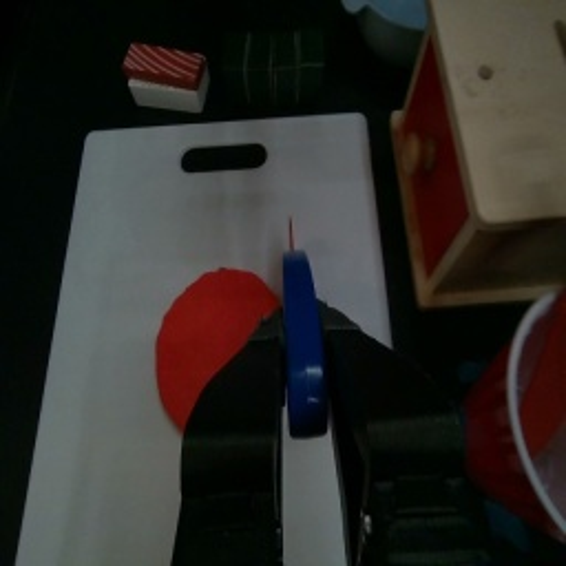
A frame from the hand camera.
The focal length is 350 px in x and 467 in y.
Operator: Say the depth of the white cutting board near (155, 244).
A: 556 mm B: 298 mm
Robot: B
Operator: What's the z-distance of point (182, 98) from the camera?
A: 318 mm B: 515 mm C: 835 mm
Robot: A
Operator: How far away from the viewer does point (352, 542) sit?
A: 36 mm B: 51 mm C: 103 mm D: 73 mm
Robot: C
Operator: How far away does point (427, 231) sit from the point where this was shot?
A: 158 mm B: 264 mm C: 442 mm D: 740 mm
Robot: B
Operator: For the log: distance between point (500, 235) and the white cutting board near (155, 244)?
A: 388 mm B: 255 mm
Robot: B
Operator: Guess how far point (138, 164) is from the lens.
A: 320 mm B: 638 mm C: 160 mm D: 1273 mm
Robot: A
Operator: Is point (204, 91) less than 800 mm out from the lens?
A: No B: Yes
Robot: B
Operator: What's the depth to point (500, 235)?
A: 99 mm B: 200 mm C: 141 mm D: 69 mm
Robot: B
